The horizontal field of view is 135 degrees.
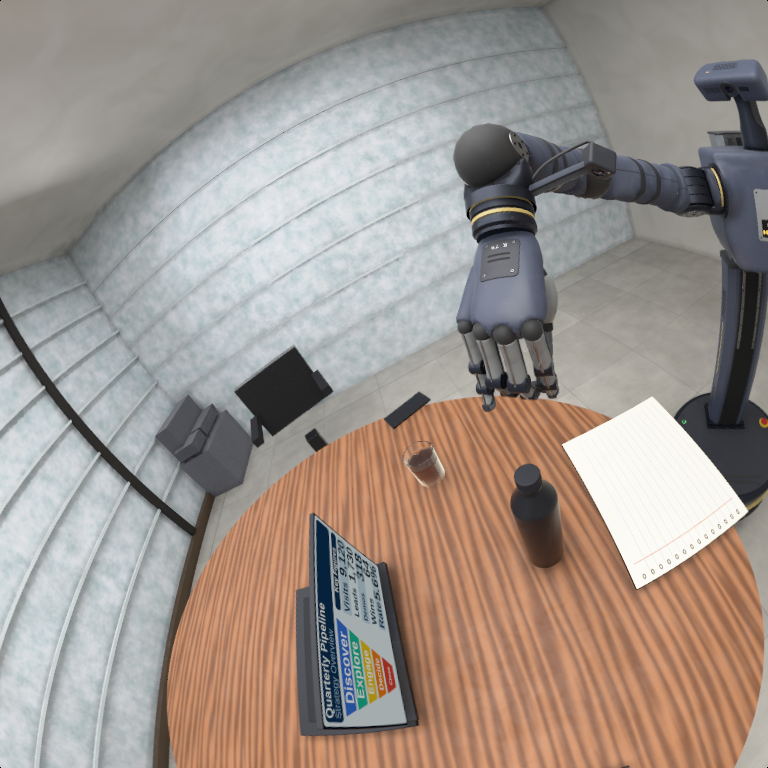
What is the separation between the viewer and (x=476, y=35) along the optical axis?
157.1cm

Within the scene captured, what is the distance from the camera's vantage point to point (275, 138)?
1909 mm

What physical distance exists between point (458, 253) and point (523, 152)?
101.01 inches

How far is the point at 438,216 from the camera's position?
7.882 feet

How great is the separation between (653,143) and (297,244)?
3343 millimetres

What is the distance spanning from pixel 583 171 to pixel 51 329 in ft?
10.223

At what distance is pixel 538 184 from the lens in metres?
0.220

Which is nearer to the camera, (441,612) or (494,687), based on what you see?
(494,687)

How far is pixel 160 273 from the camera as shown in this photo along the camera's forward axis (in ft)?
7.321

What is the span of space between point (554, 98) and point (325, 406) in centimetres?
371.1

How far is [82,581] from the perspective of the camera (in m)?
1.067

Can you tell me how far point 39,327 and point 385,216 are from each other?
9.575 ft

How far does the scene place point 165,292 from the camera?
91.24 inches

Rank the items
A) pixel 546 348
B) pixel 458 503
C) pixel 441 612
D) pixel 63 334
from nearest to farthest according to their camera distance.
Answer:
1. pixel 546 348
2. pixel 441 612
3. pixel 458 503
4. pixel 63 334

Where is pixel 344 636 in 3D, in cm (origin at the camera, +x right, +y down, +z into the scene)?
(-5.7, 36.3, 37.0)

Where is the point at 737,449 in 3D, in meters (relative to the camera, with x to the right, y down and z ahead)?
(1.278, 0.237, 0.661)

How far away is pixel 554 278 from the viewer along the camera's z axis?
278.9 centimetres

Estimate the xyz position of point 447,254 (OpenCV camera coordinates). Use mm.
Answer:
(534, -1089, 2568)

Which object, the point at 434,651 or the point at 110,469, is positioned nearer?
the point at 434,651

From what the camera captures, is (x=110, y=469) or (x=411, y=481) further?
(x=110, y=469)

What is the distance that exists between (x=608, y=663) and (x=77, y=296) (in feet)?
12.201

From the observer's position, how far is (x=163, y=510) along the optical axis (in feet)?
6.603

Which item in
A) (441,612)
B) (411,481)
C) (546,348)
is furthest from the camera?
(411,481)
